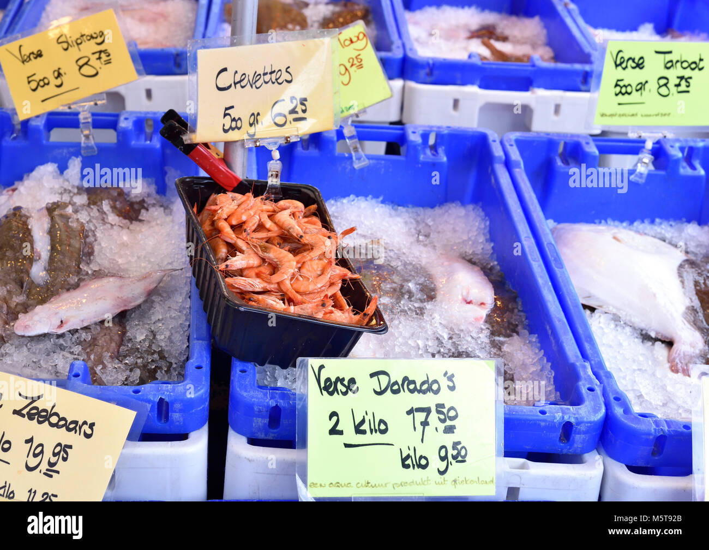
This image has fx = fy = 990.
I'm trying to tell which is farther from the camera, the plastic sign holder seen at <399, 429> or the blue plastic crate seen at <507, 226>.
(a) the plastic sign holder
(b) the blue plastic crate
(b) the blue plastic crate
